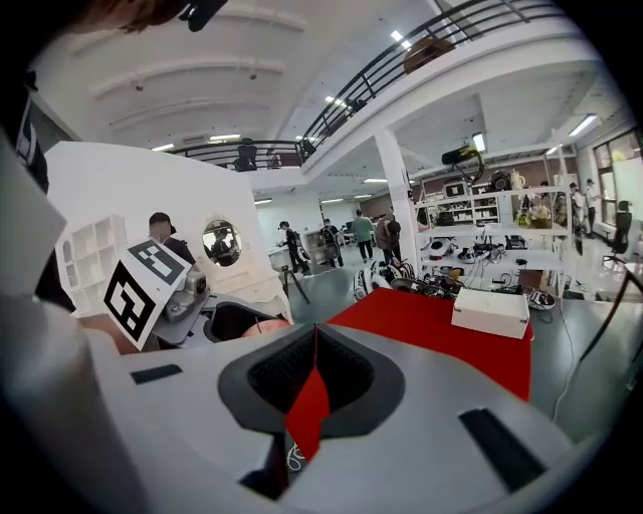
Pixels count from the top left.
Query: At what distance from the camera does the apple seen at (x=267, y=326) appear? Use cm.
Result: 17.5 cm
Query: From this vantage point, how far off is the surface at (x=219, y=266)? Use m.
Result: 1.614 m
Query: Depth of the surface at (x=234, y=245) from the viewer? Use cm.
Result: 172.6 cm
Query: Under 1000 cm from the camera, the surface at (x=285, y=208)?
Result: yes
